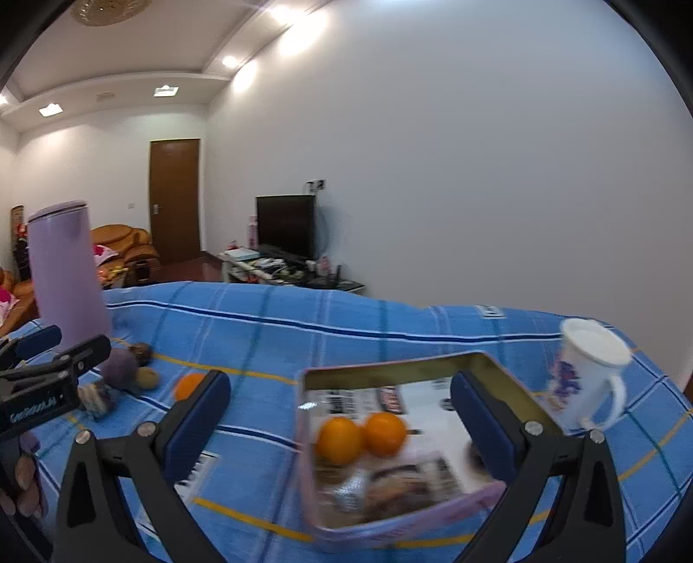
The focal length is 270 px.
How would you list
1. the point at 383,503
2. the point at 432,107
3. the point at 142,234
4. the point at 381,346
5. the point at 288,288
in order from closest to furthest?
the point at 383,503
the point at 381,346
the point at 288,288
the point at 432,107
the point at 142,234

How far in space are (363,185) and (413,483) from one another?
5.124 ft

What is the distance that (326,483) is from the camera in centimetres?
16.0

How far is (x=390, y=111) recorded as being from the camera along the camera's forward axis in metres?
1.206

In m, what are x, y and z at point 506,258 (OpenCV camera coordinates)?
(0.735, -0.166, 0.987)

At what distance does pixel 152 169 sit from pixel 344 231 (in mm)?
3702

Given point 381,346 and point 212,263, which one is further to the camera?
point 212,263

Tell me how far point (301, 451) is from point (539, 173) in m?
1.217

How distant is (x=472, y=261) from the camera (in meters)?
1.115

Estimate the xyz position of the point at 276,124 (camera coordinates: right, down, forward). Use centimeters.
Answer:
(-55.4, -154.5, 198.8)

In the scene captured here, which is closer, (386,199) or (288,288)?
(288,288)

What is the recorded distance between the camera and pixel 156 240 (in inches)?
139.12

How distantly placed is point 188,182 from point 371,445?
4729 mm

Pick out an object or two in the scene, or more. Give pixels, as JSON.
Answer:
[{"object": "pink tin", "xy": [390, 526]}, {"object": "white mug", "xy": [589, 377]}]

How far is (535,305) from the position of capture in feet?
2.995

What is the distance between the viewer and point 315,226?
173.4 centimetres

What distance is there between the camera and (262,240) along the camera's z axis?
221.0cm

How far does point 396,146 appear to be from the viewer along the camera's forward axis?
1.252 m
